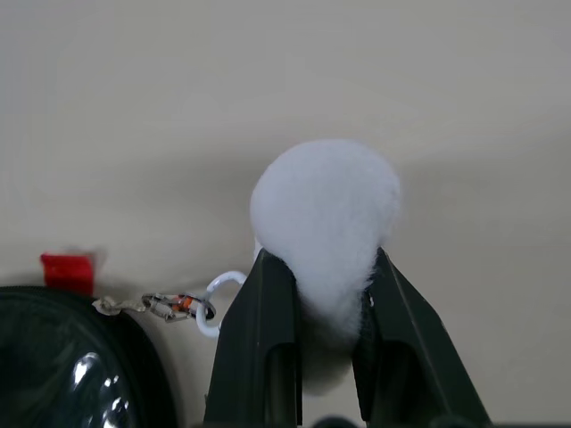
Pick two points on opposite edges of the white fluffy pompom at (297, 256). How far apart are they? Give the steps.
Actual size ≈ 2.5 cm
Opposite edges: (256, 243), (367, 278)
Size in pixels = √((367 − 256)² + (278 − 243)²) = 116 px
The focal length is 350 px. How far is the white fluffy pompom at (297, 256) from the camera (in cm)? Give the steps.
Distance = focal length × actual size ÷ size in pixels = 350 × 2.5 ÷ 116 = 7.5 cm
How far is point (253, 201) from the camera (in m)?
0.084
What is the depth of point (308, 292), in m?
0.068
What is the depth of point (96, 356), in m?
0.154
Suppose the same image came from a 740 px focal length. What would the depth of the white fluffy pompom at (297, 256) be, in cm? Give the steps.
Distance = focal length × actual size ÷ size in pixels = 740 × 2.5 ÷ 116 = 15.9 cm
